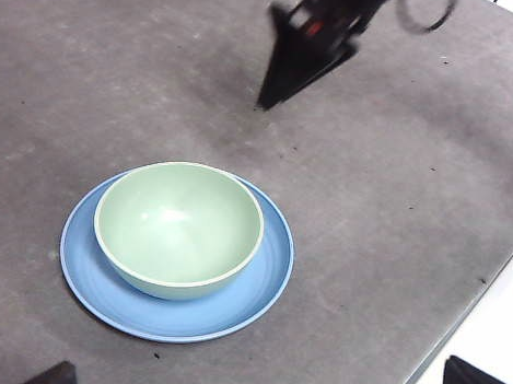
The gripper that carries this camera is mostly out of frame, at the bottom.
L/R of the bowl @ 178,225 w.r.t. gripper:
left
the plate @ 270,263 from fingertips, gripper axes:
right by 0.7 cm; down by 9.7 cm; forward by 32.0 cm
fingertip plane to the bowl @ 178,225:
34.4 cm
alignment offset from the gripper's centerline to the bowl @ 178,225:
left by 8.0 cm; down by 6.9 cm
